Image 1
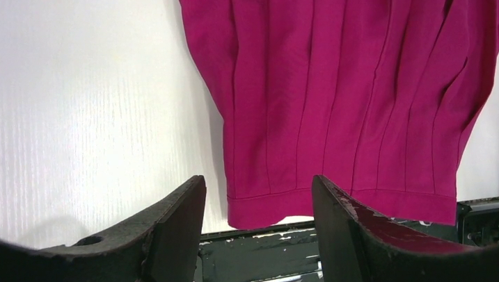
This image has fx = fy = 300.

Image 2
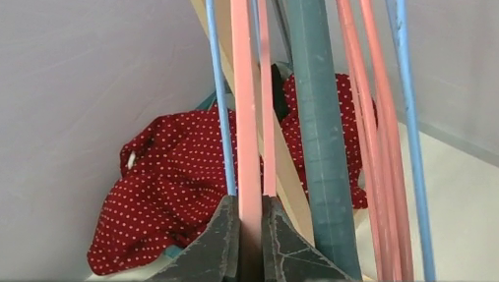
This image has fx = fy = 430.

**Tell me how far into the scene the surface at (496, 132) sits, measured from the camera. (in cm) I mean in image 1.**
That's 48.2 cm.

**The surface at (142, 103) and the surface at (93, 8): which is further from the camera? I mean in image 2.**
Farther: the surface at (142, 103)

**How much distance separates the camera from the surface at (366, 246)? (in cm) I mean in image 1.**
The camera is 7.2 cm from the surface at (366, 246).

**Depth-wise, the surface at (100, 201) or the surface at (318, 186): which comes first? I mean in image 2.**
The surface at (318, 186) is the nearer one.

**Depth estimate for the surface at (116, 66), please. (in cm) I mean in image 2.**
That's 60.5 cm.

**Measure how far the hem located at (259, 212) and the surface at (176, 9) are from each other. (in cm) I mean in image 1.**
I get 24.7 cm.

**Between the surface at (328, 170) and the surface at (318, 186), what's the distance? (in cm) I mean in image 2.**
0.6 cm

